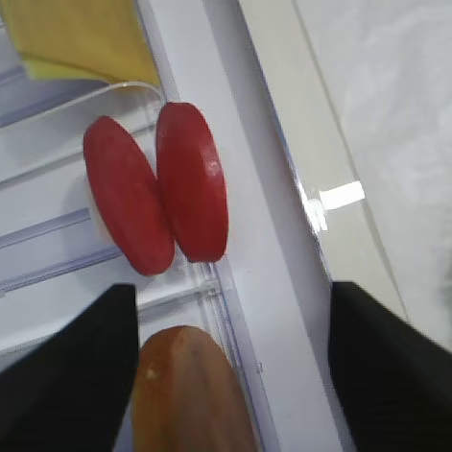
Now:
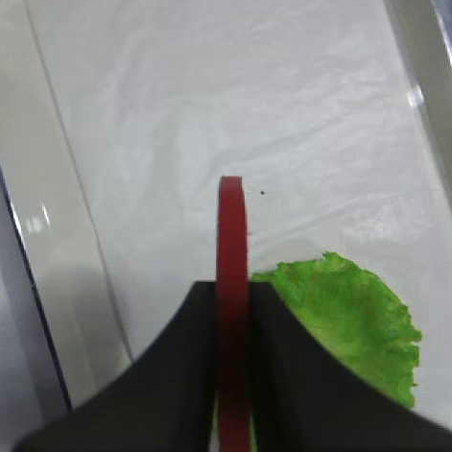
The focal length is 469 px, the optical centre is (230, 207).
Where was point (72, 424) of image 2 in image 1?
on the gripper
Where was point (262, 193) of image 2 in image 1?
out of view
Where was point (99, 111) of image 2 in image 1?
[349, 33]
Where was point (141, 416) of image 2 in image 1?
on the gripper
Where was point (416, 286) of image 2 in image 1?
out of view
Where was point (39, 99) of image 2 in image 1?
[294, 29]
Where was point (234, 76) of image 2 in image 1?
out of view
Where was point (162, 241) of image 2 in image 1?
[415, 153]
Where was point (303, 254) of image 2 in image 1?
out of view
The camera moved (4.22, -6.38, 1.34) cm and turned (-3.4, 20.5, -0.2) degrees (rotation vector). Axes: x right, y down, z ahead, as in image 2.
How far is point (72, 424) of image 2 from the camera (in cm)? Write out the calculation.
In image 1: it moves with the camera, so can't triangulate
Estimated depth ≈ 6.0 cm
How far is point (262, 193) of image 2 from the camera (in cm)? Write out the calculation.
In image 1: out of view, so can't triangulate
Estimated depth ≈ 27.0 cm
